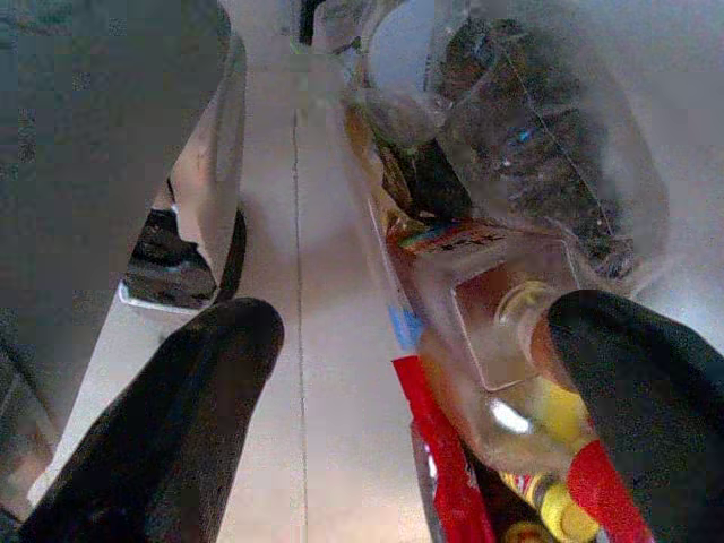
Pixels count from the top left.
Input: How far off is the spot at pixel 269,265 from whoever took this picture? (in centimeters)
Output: approximately 55.4 centimeters
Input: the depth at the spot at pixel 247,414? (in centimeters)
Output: approximately 8.9 centimeters
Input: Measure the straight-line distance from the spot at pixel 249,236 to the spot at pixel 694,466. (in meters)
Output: approximately 0.520 meters
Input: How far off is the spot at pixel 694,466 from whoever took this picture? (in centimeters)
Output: approximately 6.4 centimeters
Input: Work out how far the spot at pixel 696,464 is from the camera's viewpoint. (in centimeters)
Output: approximately 6.4 centimeters
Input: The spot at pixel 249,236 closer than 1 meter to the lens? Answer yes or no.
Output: yes
